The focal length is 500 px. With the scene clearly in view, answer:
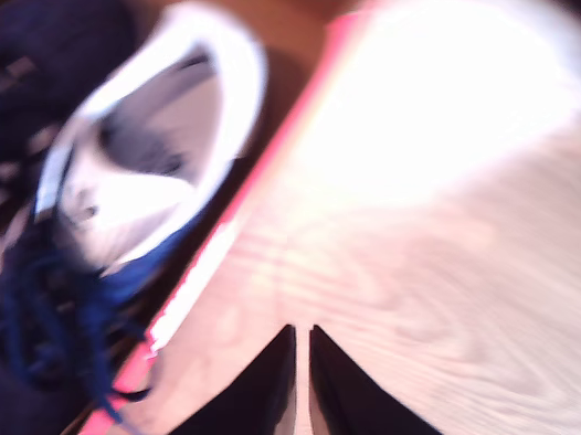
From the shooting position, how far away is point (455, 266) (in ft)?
1.05

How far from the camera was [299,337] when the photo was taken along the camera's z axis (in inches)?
5.15

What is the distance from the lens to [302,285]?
0.32 meters

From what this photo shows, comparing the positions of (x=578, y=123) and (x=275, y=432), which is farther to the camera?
(x=578, y=123)

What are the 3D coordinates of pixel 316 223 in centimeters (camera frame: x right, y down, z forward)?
(1.7, 0.4, 32.1)

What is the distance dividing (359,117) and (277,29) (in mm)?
76

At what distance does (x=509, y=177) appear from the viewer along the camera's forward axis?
1.075 feet

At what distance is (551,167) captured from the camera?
32.9 centimetres

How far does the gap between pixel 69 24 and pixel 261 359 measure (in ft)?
0.79

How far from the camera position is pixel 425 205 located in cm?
32.4

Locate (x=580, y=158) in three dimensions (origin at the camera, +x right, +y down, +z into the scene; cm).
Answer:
(18.9, -3.9, 33.0)

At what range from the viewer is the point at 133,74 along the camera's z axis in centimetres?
25.5

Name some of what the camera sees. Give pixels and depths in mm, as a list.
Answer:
- blue shoe [45, 297]: 262 mm

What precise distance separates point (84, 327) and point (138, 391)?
0.06m

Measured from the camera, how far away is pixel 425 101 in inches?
13.00

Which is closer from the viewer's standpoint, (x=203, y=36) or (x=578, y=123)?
(x=203, y=36)

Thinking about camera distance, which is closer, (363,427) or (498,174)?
(363,427)
